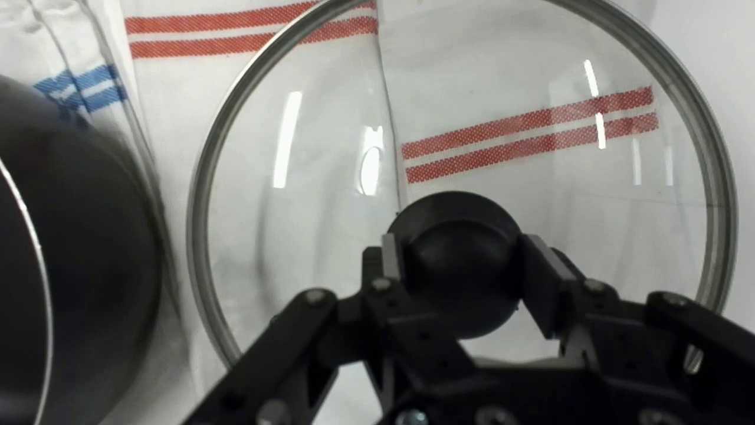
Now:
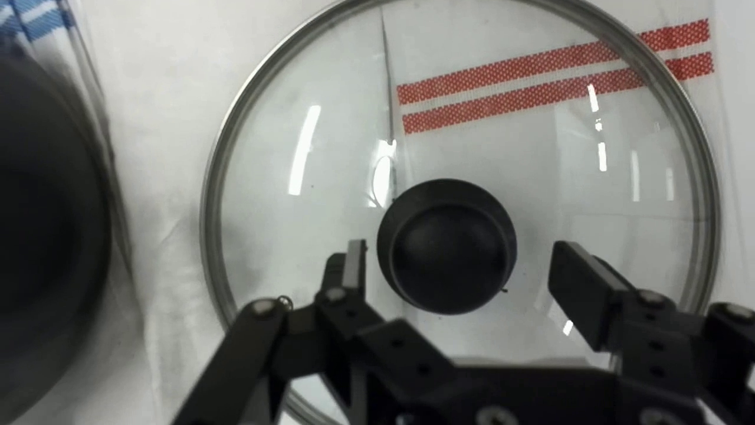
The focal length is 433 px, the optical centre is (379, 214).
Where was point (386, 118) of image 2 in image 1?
[393, 171]
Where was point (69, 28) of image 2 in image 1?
[123, 101]
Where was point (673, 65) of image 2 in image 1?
[626, 123]
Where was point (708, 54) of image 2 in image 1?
[653, 114]
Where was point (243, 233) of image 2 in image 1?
[274, 270]
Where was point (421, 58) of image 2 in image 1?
[420, 121]
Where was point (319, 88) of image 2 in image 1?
[336, 148]
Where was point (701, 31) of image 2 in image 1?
[645, 96]
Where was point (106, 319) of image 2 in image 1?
[155, 348]
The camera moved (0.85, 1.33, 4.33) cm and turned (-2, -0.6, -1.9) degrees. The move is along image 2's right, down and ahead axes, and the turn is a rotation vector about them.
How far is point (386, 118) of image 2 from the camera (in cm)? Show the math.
In image 1: (393, 171)
Lens distortion: small
Without the rotation = (393, 171) rotated by (2, 0.6, 1.9) degrees = (399, 156)
Shift in y = 156 - 118 = 38 px
Pixels from centre = 156 - 214 = -58 px
Depth = (focal length × move down - pixels from centre × move ahead) / shift = (433 × 1.33 - (-58) × 4.33) / 38 = (575.89 - (-251.14)) / 38 = 827.03 / 38 = 21.8 cm
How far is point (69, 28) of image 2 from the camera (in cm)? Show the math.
In image 1: (123, 101)
Lens distortion: small
Without the rotation = (123, 101) rotated by (2, 0.6, 1.9) degrees = (131, 77)
Shift in x = 131 - 69 = 62 px
Pixels from centre = 131 - 379 = -248 px
Depth = (focal length × move right - pixels from centre × move ahead) / shift = (433 × 0.85 - (-248) × 4.33) / 62 = (368.05 - (-1073.84)) / 62 = 1441.89 / 62 = 23.3 cm
